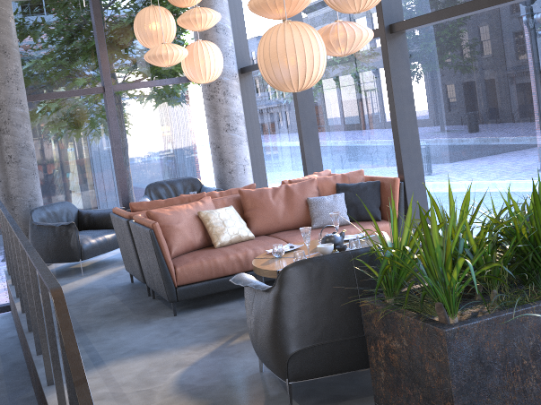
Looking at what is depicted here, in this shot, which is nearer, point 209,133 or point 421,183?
point 421,183

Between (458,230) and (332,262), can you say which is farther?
(332,262)

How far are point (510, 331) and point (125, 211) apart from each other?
4502 mm

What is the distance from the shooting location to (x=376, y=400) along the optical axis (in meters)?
3.80

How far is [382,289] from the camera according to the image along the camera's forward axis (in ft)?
11.9

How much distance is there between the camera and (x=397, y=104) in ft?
22.1

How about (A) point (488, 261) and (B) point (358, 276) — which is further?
(B) point (358, 276)

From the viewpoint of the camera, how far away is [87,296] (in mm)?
7372

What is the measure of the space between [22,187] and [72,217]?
2.17 ft

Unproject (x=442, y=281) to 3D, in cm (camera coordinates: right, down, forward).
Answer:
(68, 31, 318)

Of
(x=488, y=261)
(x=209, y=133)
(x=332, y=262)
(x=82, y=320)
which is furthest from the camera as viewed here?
(x=209, y=133)

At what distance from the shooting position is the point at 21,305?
23.1 feet

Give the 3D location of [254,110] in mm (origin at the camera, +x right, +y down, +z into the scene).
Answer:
(-212, -1207, 10381)

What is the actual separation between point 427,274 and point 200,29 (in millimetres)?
5584

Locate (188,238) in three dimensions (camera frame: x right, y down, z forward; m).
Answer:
(-0.66, 0.29, 6.49)

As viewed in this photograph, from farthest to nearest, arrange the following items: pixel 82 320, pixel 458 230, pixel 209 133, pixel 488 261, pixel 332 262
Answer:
pixel 209 133, pixel 82 320, pixel 332 262, pixel 488 261, pixel 458 230

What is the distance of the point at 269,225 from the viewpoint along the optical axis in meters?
6.88

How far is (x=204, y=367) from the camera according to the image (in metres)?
4.83

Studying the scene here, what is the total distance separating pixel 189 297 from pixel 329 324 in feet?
8.11

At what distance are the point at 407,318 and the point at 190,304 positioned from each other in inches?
132

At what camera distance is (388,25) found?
6.66m

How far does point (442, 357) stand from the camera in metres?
3.17

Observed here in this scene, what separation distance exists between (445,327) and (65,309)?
1.53 meters
